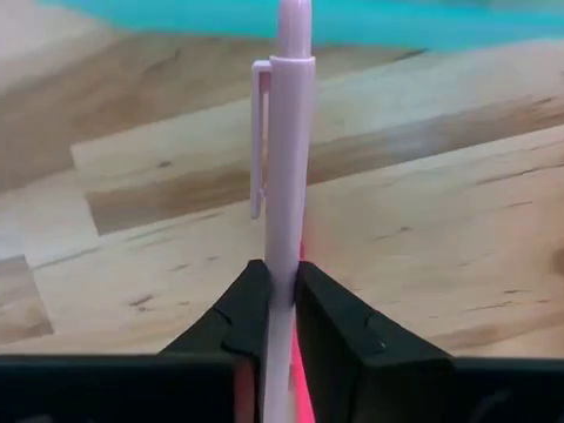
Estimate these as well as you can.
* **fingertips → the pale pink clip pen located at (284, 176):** 1.3 inches.
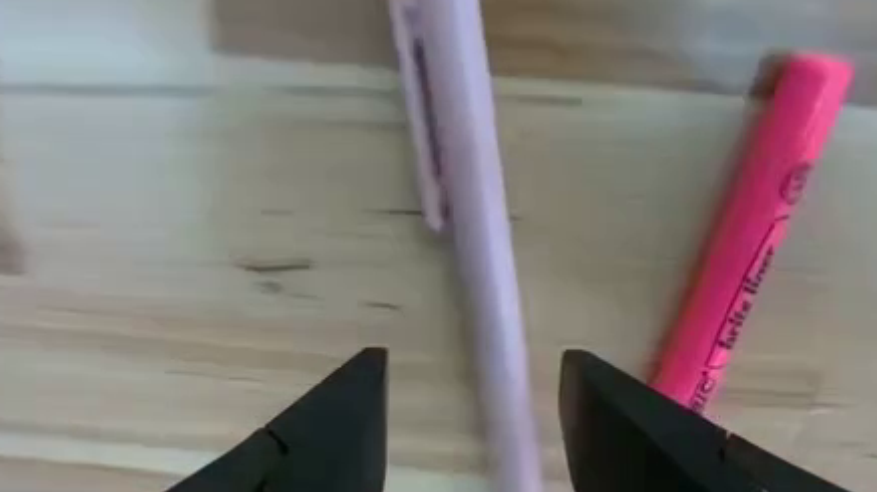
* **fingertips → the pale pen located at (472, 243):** 0.9 inches.
